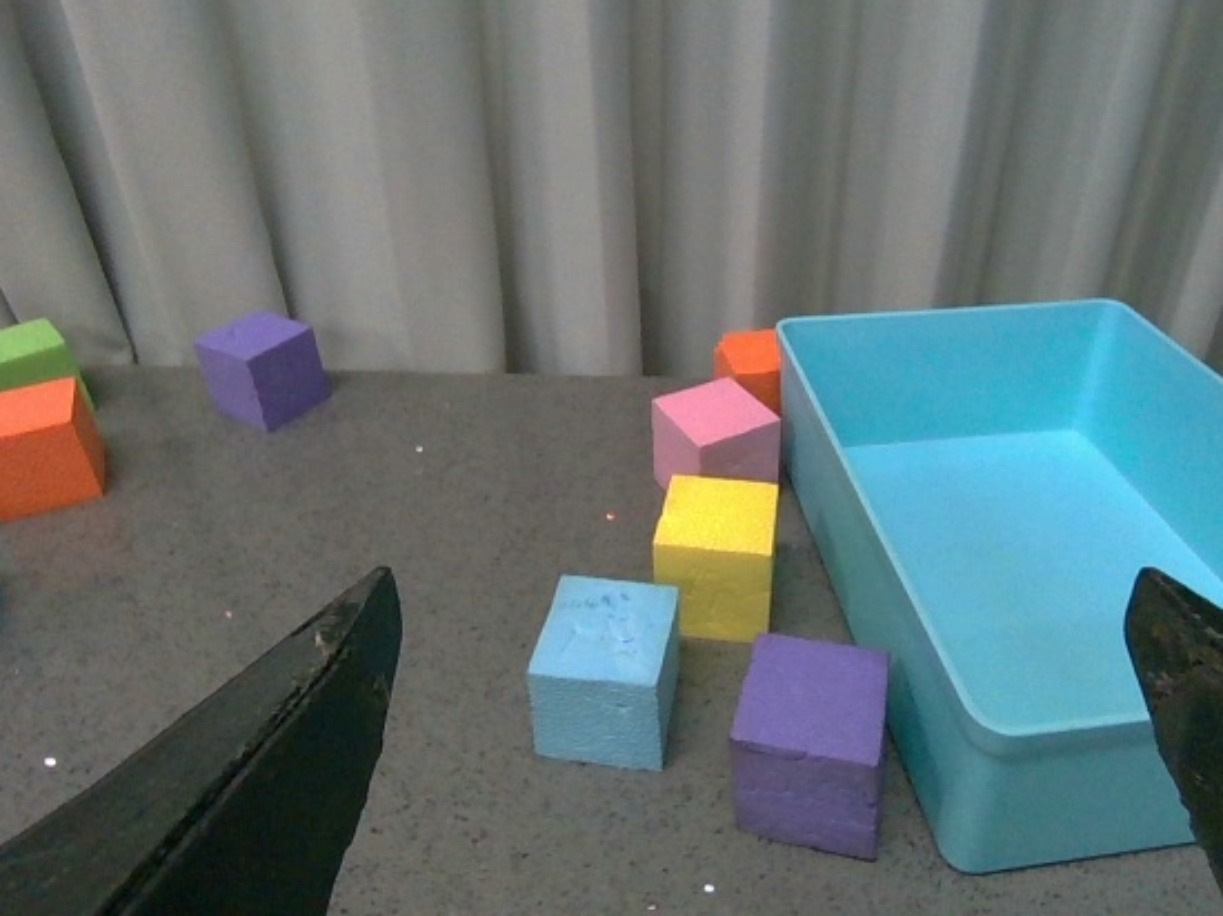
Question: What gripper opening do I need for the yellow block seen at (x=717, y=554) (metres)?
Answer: 0.06 metres.

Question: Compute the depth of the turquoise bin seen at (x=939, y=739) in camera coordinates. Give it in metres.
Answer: 0.34 metres.

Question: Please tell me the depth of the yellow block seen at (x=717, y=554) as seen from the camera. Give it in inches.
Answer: 17 inches.

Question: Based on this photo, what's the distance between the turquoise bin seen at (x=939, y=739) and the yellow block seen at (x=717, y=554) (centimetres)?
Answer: 13 centimetres.

